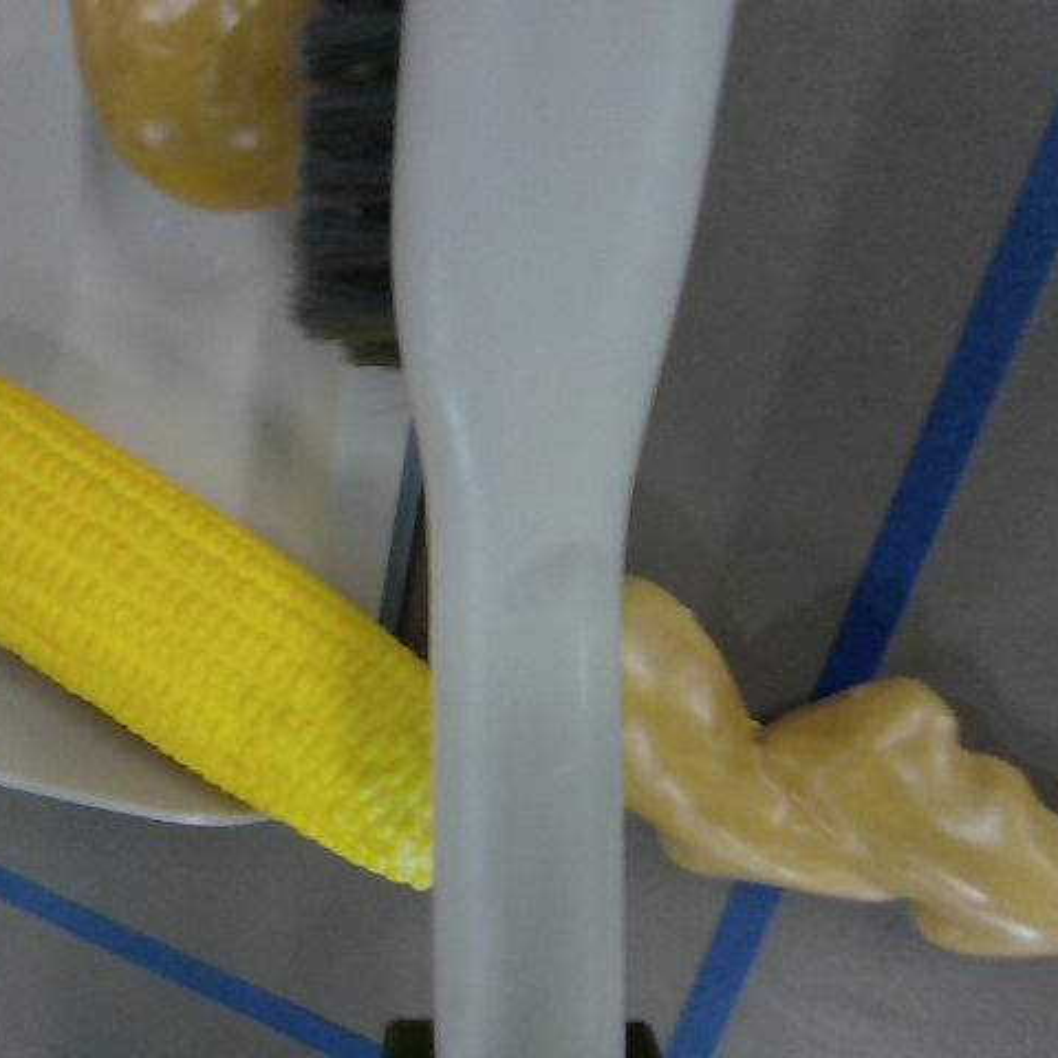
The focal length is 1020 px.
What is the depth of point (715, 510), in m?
0.213
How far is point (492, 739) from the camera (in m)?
0.107
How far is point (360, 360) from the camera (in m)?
0.143
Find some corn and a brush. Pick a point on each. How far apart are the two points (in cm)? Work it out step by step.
Corn: pixel (100, 571), depth ≈ 21.0 cm
Brush: pixel (545, 155), depth ≈ 10.1 cm
Difference in the image plane ≈ 9.2 cm
Depth difference = 21.0 − 10.1 = 10.9 cm
Distance = √(difference in the image plane² + depth difference²) = √(9.2² + 10.9²) = 14.3 cm
